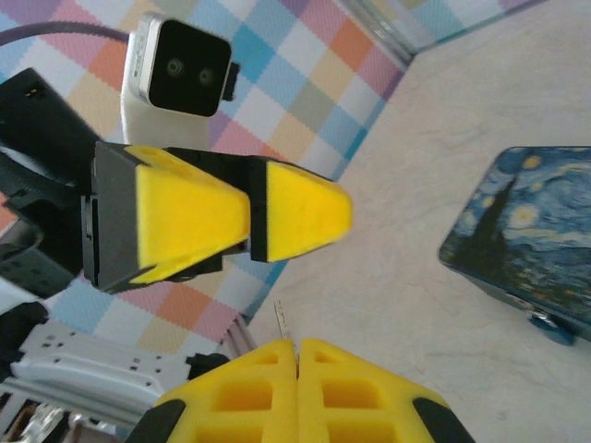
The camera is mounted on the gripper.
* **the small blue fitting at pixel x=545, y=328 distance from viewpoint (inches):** 11
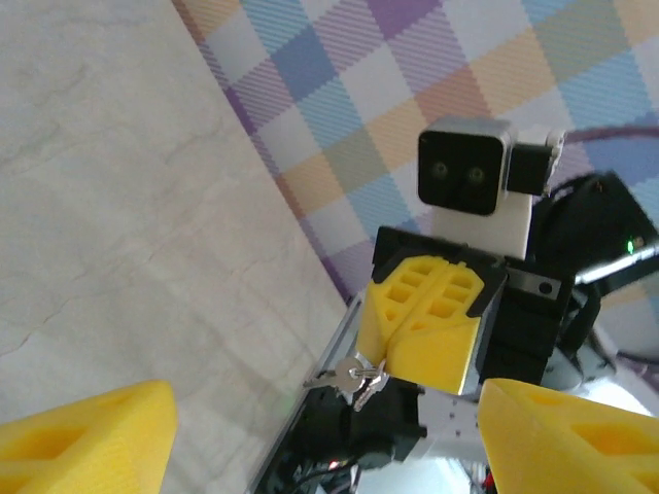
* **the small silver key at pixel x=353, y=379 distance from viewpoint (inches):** 6
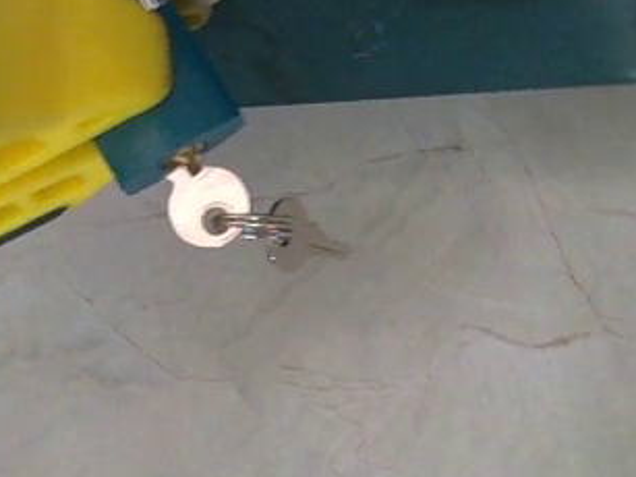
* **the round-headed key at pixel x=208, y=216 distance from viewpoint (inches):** 6
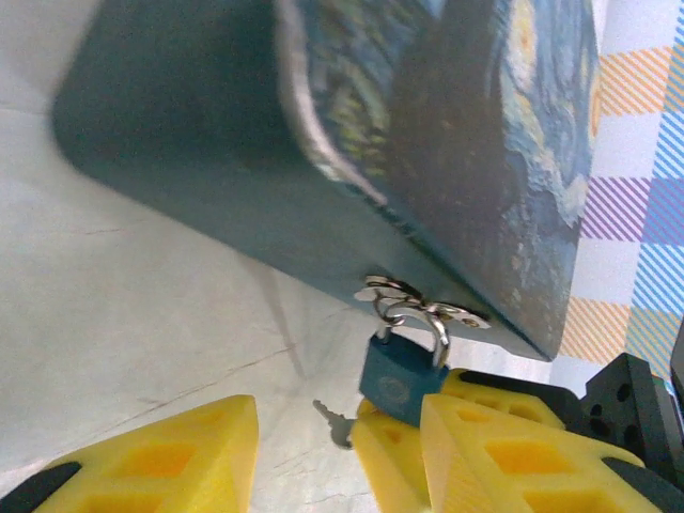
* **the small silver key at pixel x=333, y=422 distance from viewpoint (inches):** 7
